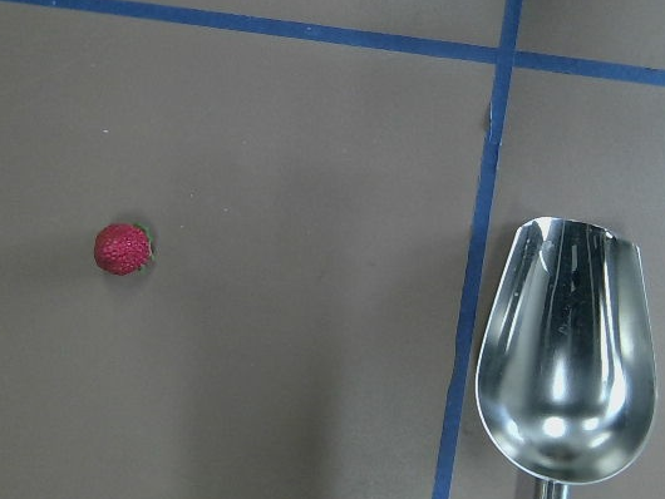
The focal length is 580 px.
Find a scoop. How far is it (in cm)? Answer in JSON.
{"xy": [570, 369], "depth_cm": 32.6}
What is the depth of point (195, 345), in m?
0.360
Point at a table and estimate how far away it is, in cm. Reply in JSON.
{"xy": [272, 394], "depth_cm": 35.8}
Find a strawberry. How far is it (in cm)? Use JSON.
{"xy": [124, 247], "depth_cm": 33.9}
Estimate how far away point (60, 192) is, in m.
0.365
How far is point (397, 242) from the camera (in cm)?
35.6
